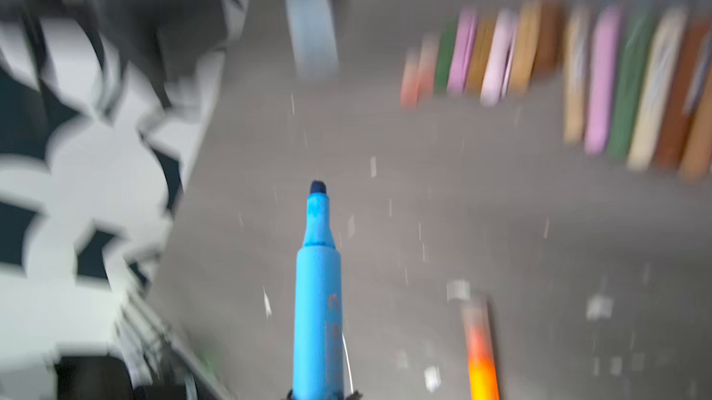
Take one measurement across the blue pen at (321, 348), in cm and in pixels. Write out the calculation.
Real size ≈ 1.4 cm
Endpoints: (294, 348), (342, 348)
Size in pixels = 342 - 294 = 48 px
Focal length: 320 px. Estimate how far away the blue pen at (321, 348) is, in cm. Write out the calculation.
Depth = focal length · real size / size in pixels = 320 · 1.4 / 48 = 9.3 cm
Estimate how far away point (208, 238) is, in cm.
48.8
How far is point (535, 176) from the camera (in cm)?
21.8
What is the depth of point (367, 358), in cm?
26.5
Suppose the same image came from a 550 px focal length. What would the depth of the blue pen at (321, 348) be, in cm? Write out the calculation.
Depth = focal length · real size / size in pixels = 550 · 1.4 / 48 = 16.0 cm
